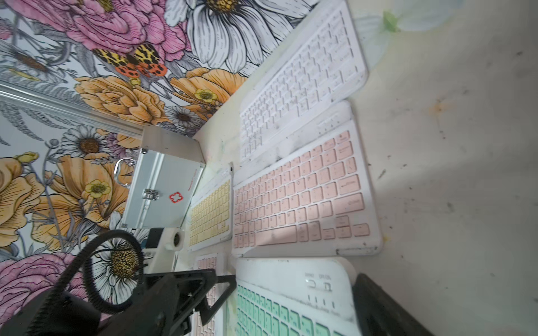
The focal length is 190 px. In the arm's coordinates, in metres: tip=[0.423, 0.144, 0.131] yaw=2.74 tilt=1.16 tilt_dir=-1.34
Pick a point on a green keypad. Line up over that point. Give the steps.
Green keypad: pixel (264, 317)
Going straight down, the gripper lands at: (374, 272)
Gap right in the picture ≈ -0.122 m
Gap up in the picture ≈ -0.052 m
Picture right, in the arm's axes = (cos(yaw), sin(yaw)) = (cos(2.74), sin(2.74)) = (-0.920, 0.391)
Picture up, in the arm's axes = (-sin(yaw), cos(yaw)) = (-0.391, -0.920)
Move = gap right × picture right + gap up × picture up = -0.122 × (-0.920, 0.391) + (-0.052) × (-0.391, -0.920) = (0.133, 0.000) m
New position = tip + move = (0.423, 0.144) + (0.133, 0.000) = (0.556, 0.144) m
Distance to move = √(0.133² + 0.000²) = 0.133 m
Lined up before the move (within 0.02 m)? 0.133 ≥ 0.02, so no
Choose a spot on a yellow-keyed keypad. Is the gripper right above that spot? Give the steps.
Yellow-keyed keypad: pixel (211, 210)
Going straight down, the gripper lands at: (374, 272)
Gap right in the picture ≈ -0.341 m
Gap up in the picture ≈ 0.099 m
Picture right, in the arm's axes = (cos(yaw), sin(yaw)) = (cos(2.74), sin(2.74)) = (-0.920, 0.391)
Picture up, in the arm's axes = (-sin(yaw), cos(yaw)) = (-0.391, -0.920)
Move = gap right × picture right + gap up × picture up = -0.341 × (-0.920, 0.391) + 0.099 × (-0.391, -0.920) = (0.275, -0.224) m
New position = tip + move = (0.423, 0.144) + (0.275, -0.224) = (0.698, -0.080) m
Distance to move = √(0.275² + (-0.224)²) = 0.355 m
Lined up (within 0.02 m)? 0.355 ≥ 0.02, so no
